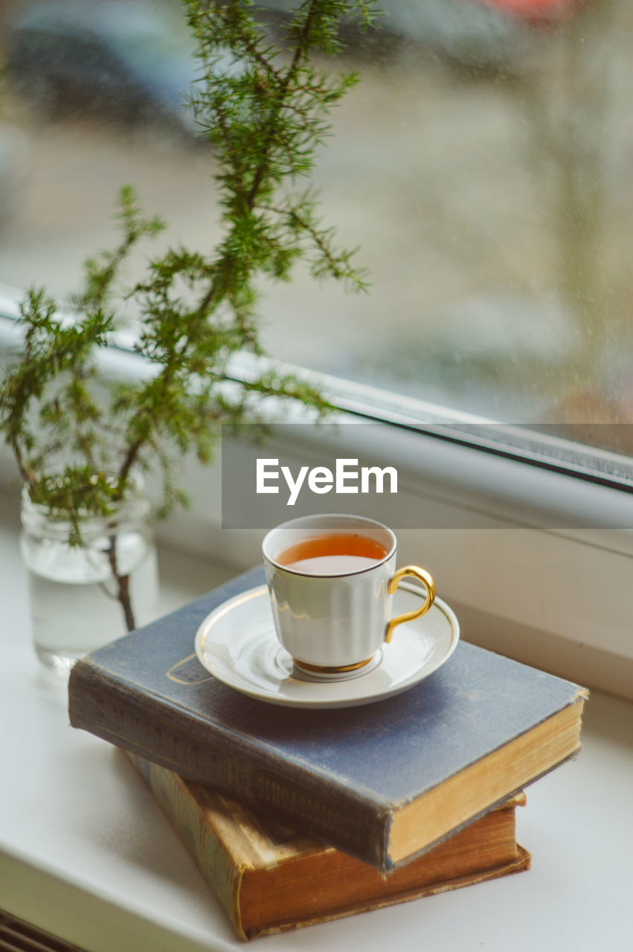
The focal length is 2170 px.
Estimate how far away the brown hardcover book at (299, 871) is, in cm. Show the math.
Edges: (166, 818), (529, 853)
Actual size ~ 19.2 cm
Size in the image = sqrt((529 - 166)**2 + (853 - 818)**2) = 365 px
Distance from the camera = focal length * actual size / size in the image = 2170 * 19.2 / 365 = 114.1 cm
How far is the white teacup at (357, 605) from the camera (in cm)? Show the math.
Edges: (269, 595), (436, 595)
Actual size ~ 9.0 cm
Size in the image = 436 - 269 = 167 px
Distance from the camera = focal length * actual size / size in the image = 2170 * 9.0 / 167 = 116.9 cm
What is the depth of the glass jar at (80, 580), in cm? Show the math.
Edges: (137, 497), (58, 673)
Actual size ~ 11.8 cm
Size in the image = sqrt((137 - 58)**2 + (673 - 497)**2) = 193 px
Distance from the camera = focal length * actual size / size in the image = 2170 * 11.8 / 193 = 132.7 cm
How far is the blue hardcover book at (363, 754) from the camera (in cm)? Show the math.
Edges: (69, 715), (587, 696)
Actual size ~ 27.5 cm
Size in the image = sqrt((587 - 69)**2 + (715 - 696)**2) = 518 px
Distance from the camera = focal length * actual size / size in the image = 2170 * 27.5 / 518 = 115.2 cm
